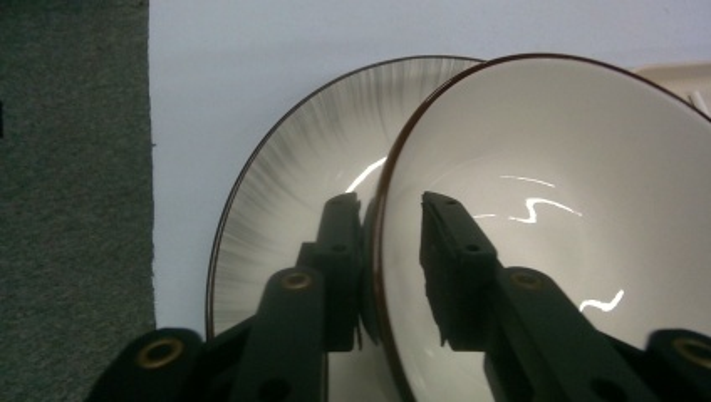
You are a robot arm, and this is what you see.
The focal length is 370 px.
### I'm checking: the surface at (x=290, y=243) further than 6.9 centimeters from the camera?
Yep.

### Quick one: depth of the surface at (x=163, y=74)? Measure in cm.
Roughly 16.5 centimeters from the viewpoint.

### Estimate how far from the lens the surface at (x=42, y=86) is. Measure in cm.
84.1 centimeters, roughly.

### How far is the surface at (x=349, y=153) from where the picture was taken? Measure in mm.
147 millimeters.

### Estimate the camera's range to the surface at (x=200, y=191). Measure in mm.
Depth: 149 millimeters.

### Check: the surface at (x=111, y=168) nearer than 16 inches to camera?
Nope.

